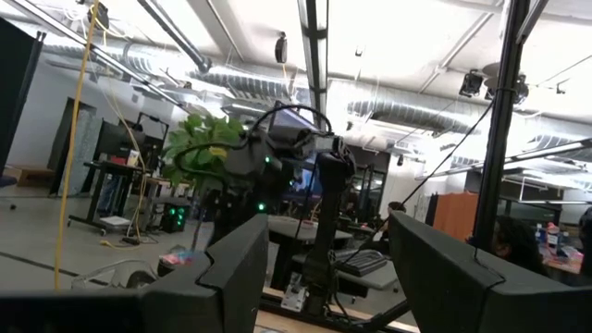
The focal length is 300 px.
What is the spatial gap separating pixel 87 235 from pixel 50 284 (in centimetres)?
146.4

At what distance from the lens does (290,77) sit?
4.400m

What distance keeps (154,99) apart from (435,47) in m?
4.693

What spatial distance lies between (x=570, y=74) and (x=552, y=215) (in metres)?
3.024

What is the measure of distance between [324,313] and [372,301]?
36.3 centimetres

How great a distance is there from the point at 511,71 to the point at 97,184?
4.476m

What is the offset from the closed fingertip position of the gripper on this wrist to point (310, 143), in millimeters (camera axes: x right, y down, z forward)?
(10, -63, 399)

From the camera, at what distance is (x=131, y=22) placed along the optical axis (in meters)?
4.196

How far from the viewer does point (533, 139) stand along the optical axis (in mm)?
3691

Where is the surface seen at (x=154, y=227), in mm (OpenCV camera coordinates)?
(-2181, 870, 4501)

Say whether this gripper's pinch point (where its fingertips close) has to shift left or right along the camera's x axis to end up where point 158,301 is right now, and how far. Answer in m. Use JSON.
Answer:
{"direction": "left", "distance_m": 0.029}

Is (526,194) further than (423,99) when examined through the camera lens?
Yes

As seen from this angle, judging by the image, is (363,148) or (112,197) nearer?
(112,197)

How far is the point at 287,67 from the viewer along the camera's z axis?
4411 millimetres

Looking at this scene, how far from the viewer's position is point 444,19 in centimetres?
295.9

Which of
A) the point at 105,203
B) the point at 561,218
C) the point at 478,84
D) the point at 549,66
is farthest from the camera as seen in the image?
the point at 561,218

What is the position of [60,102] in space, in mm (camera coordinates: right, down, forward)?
(-4327, -1225, 5386)

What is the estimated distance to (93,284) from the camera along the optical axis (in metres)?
0.481

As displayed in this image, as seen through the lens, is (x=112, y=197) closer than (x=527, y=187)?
Yes

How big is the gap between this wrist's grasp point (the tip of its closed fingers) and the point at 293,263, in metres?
1.082

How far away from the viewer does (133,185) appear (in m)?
4.375

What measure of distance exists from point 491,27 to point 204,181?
11.463 feet

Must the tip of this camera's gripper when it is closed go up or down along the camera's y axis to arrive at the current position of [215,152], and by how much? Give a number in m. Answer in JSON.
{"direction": "up", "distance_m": 0.051}

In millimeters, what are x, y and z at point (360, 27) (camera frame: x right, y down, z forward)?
(678, -1557, 3261)

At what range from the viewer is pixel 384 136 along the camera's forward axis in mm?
5264

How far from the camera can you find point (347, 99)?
4181mm

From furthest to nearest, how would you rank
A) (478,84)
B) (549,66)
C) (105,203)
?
(105,203) → (478,84) → (549,66)
